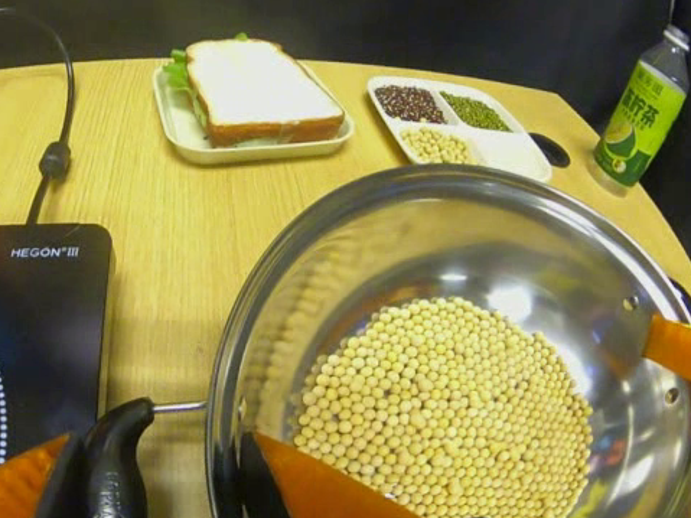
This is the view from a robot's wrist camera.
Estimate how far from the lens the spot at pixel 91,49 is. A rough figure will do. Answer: approx. 408 mm
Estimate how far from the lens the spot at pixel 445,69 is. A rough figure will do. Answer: approx. 557 mm
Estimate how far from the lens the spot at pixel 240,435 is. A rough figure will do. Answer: approx. 136 mm
